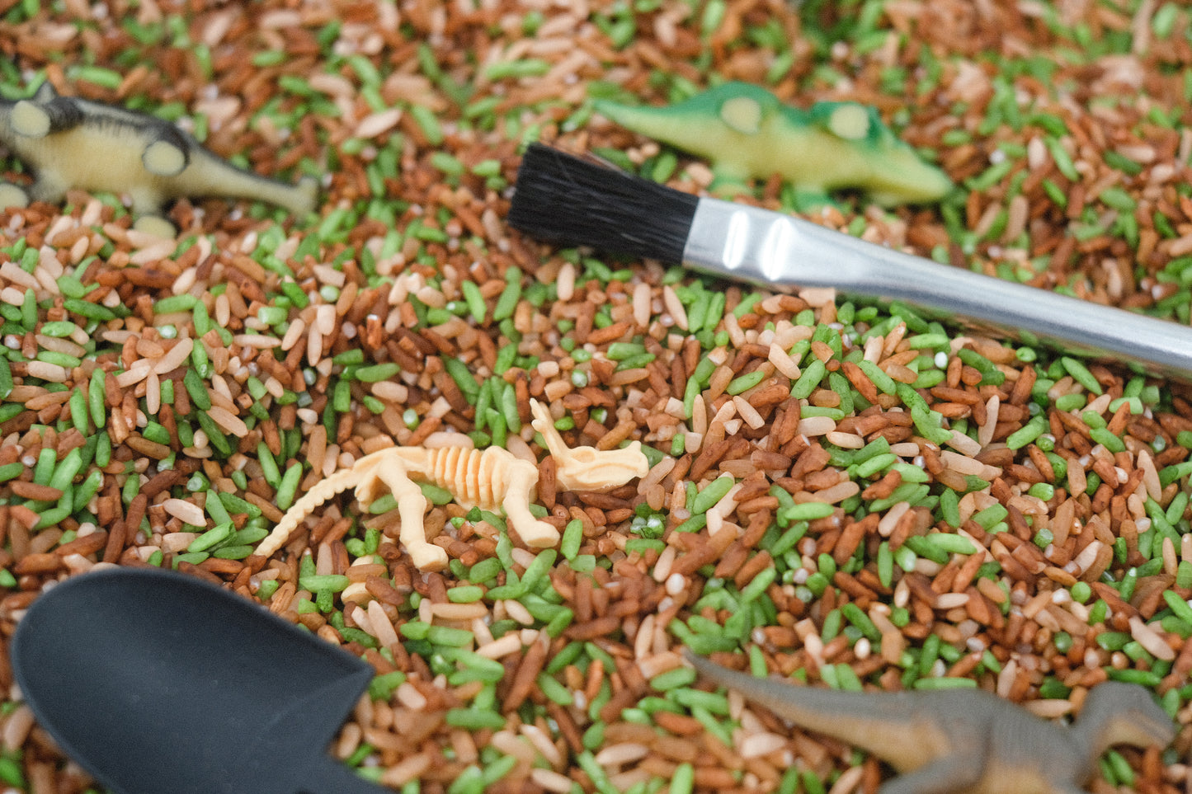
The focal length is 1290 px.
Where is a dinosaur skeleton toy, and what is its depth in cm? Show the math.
Position in the image: (468, 486)
Edge pixels: (256, 550), (646, 460)
Apparent span = √((646 − 256)² + (550 − 460)²) = 400 px
Actual span ≈ 5.5 cm
Depth = focal length × actual span / apparent span = 1290 × 5.5 / 400 = 17.7 cm
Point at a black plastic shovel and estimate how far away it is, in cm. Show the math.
Position in the image: (184, 687)
Edge pixels: (16, 636), (380, 791)
Apparent span = √((380 − 16)² + (791 − 636)²) = 396 px
Actual span ≈ 5.0 cm
Depth = focal length × actual span / apparent span = 1290 × 5.0 / 396 = 16.3 cm
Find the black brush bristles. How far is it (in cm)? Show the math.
Position in the image: (599, 208)
Edge pixels: (517, 184), (689, 229)
Apparent span = √((689 − 517)² + (229 − 184)²) = 178 px
Actual span ≈ 2.7 cm
Depth = focal length × actual span / apparent span = 1290 × 2.7 / 178 = 19.6 cm
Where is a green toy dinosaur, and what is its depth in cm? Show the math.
Position in the image: (787, 143)
Edge pixels: (594, 104), (951, 182)
Apparent span = √((951 − 594)² + (182 − 104)²) = 365 px
Actual span ≈ 6.0 cm
Depth = focal length × actual span / apparent span = 1290 × 6.0 / 365 = 21.2 cm
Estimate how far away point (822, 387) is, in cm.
18.4
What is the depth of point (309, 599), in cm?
17.7
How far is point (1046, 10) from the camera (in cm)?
23.6
